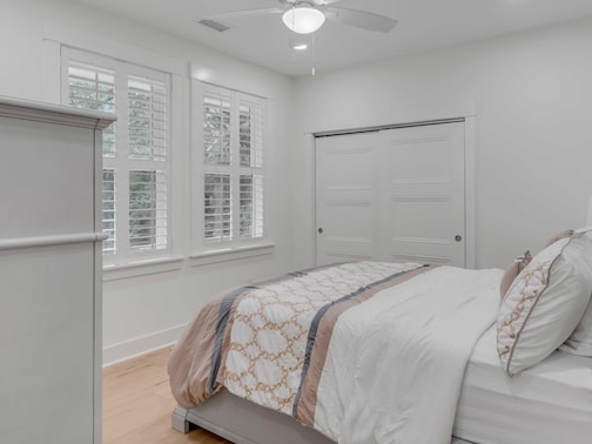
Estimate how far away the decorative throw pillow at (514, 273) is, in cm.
188.2
